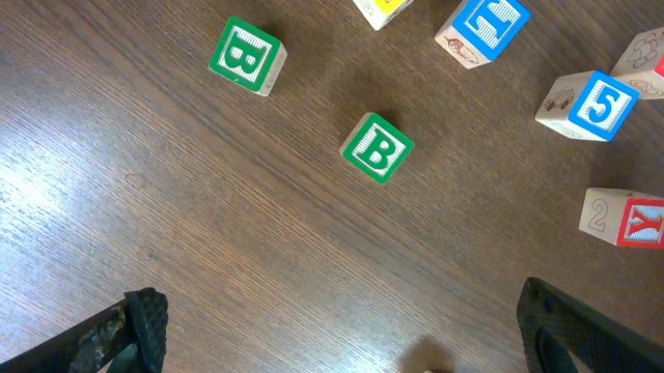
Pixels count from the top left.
Question: how much to nudge the hand left or right for the pale block at column 620, row 212
a. 6.8 in left
b. 6.8 in right
Answer: b.

Question: how far do the fingers have to go forward to get to the pale block at column 620, row 212
a. 4.0 in
b. 2.0 in
c. 1.0 in
Answer: a.

